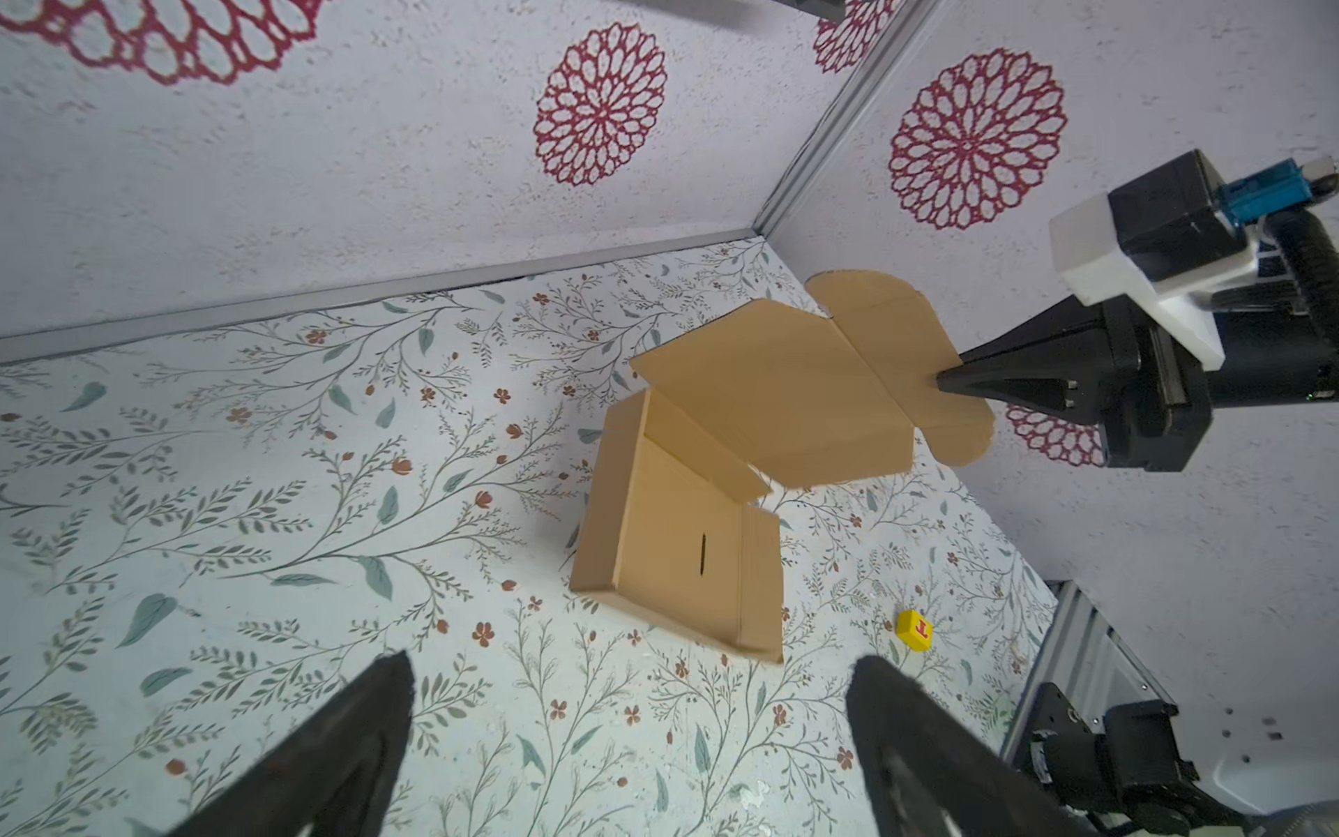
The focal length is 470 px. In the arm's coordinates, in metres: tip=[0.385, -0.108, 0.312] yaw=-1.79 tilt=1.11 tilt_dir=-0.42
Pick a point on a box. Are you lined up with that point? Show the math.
Box: pixel (792, 393)
Where the gripper would land if lowered straight down: (479, 737)
Gap right in the picture ≈ 0.164 m
Gap up in the picture ≈ 0.189 m
Picture right, in the arm's axes = (cos(yaw), sin(yaw)) = (cos(-1.79), sin(-1.79)) = (-0.217, -0.976)
Picture up, in the arm's axes = (-sin(yaw), cos(yaw)) = (0.976, -0.217)
Move = gap right · picture right + gap up · picture up = 0.164 · (-0.217, -0.976) + 0.189 · (0.976, -0.217) = (0.149, -0.201) m
Target = tip + move = (0.385, -0.108) + (0.149, -0.201) = (0.534, -0.309) m
Length of the move = √(0.149² + (-0.201)²) = 0.250 m
Lined up (within 0.02 m)? 0.250 ≥ 0.02, so no
